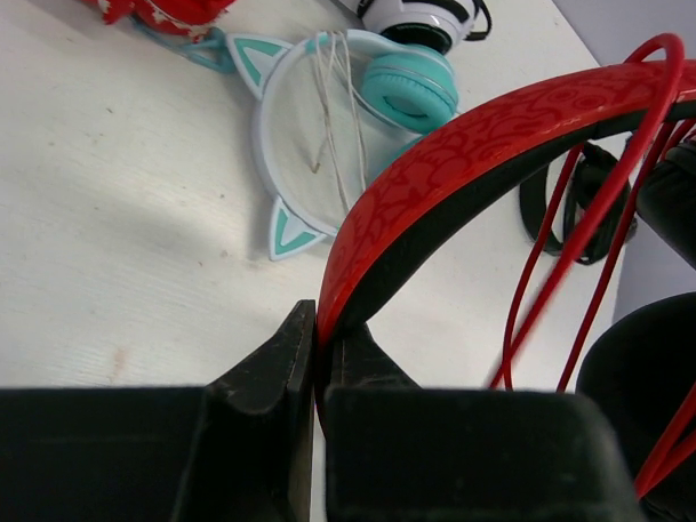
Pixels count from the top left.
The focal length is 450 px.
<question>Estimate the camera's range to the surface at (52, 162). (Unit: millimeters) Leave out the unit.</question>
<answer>285</answer>
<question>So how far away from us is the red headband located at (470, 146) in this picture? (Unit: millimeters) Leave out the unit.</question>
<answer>96</answer>
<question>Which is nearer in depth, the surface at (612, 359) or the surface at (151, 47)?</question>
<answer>surface at (612, 359)</answer>
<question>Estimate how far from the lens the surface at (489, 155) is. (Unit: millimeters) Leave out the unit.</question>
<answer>91</answer>
